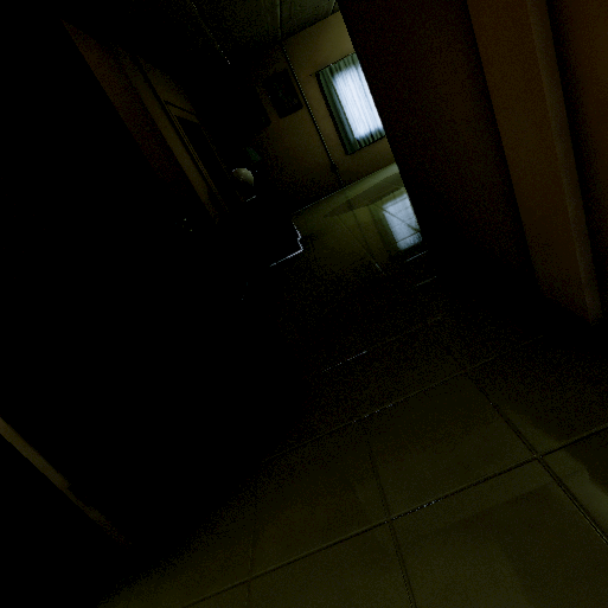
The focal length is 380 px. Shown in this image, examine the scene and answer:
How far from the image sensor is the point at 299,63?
712cm

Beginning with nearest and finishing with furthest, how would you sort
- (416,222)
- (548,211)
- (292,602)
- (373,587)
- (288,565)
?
1. (373,587)
2. (292,602)
3. (288,565)
4. (548,211)
5. (416,222)

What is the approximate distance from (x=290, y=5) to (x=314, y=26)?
1.70 meters

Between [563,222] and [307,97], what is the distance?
7.15m

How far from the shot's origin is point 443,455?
128 centimetres

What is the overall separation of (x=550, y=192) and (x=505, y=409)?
773 mm

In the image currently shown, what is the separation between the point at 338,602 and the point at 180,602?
0.59m

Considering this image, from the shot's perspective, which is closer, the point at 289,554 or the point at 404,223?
the point at 289,554

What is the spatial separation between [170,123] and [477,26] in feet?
14.1

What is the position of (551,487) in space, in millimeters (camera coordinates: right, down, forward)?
(705, 519, 1023)

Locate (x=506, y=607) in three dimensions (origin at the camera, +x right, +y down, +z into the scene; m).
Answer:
(0.48, 0.71, 0.85)

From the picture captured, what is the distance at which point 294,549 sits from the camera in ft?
4.13

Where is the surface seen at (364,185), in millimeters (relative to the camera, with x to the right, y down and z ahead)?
(1158, -2200, 6998)

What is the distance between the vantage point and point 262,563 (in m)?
1.27

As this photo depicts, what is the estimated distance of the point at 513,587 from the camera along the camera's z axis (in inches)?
34.6

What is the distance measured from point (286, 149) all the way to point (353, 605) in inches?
303

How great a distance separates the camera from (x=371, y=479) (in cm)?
135

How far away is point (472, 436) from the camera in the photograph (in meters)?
1.29

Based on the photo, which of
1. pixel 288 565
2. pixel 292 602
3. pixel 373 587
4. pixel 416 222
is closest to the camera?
pixel 373 587

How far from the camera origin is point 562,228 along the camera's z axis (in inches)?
49.8

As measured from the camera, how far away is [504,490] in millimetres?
1083

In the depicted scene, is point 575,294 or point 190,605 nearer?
point 190,605

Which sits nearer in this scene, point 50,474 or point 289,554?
point 289,554
